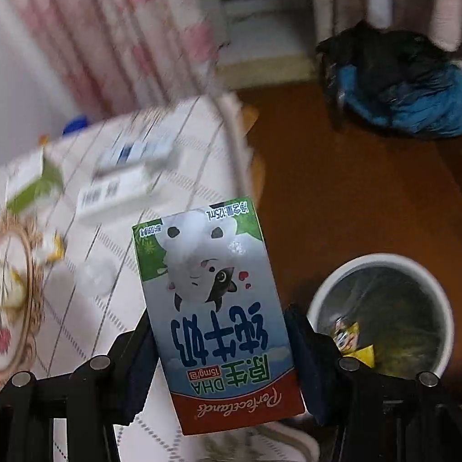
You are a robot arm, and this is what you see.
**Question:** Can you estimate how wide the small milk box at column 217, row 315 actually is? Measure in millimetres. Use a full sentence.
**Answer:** The small milk box at column 217, row 315 is roughly 48 mm across.

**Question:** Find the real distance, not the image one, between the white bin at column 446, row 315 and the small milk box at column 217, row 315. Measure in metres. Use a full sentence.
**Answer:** The distance separating the white bin at column 446, row 315 and the small milk box at column 217, row 315 is roughly 0.428 m.

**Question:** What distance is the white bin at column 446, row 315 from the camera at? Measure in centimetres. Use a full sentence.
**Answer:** The white bin at column 446, row 315 has a depth from the camera of 32.3 cm.

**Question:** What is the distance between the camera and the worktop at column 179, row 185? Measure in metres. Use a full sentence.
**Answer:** From the lens, the worktop at column 179, row 185 is about 0.331 m away.

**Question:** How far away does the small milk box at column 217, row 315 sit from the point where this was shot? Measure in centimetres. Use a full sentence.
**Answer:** In camera coordinates, the small milk box at column 217, row 315 has a depth of 9.8 cm.

